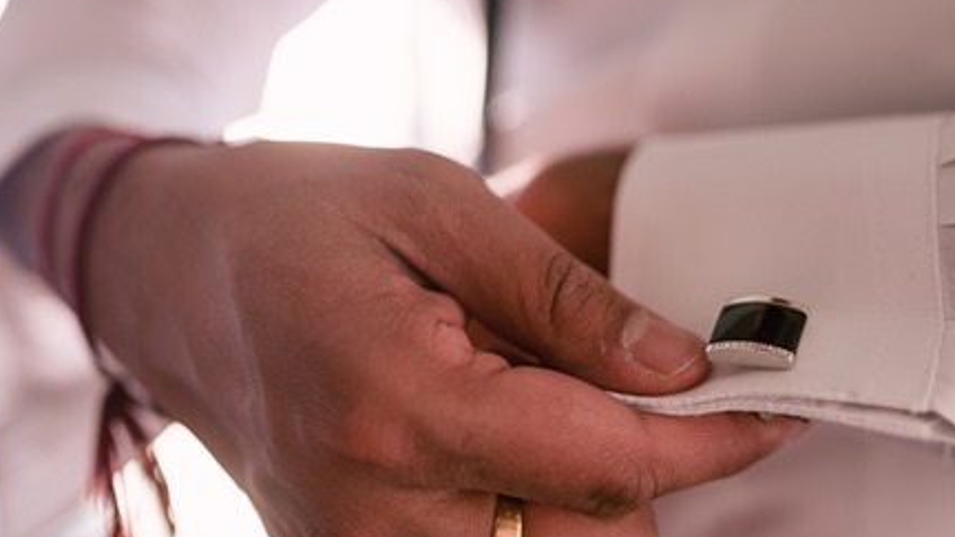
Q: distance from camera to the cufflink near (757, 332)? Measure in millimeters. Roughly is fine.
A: 203 millimeters
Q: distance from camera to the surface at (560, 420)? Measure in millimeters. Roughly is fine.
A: 201 millimeters
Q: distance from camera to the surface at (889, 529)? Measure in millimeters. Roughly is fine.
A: 252 millimeters
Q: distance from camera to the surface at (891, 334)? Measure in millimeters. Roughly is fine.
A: 206 millimeters
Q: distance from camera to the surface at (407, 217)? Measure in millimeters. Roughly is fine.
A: 216 millimeters
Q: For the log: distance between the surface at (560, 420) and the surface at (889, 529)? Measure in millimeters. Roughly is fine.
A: 89 millimeters
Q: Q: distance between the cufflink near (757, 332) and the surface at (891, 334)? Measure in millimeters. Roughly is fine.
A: 23 millimeters
